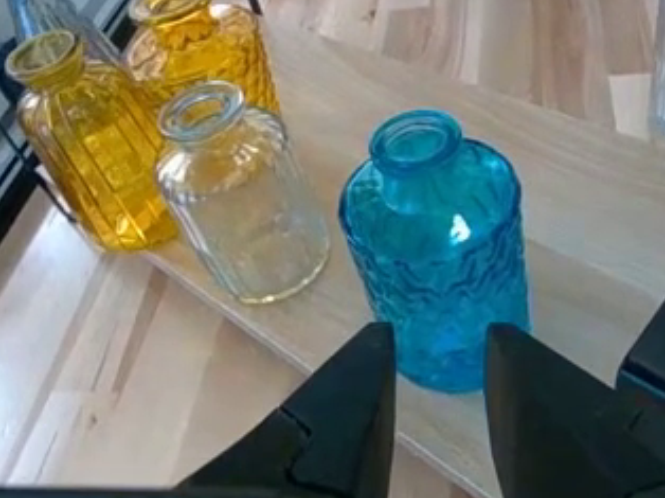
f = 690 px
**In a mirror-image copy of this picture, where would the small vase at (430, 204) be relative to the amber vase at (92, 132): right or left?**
Left.

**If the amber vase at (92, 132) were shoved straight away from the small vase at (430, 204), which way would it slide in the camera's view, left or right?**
Left.

